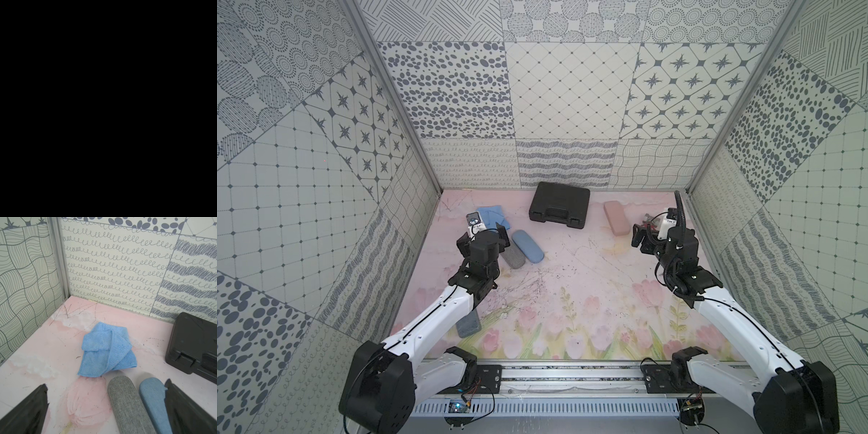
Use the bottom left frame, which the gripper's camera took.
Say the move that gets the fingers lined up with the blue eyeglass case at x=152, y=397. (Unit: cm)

I'd say 9.7 cm to the right and 16.4 cm down.

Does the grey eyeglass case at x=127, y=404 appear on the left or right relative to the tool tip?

I'm going with right.

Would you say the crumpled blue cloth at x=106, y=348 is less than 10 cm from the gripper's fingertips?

nope

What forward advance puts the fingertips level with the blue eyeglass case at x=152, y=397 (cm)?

About 10.3 cm, forward only.

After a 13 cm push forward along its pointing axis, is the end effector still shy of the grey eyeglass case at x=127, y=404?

nope

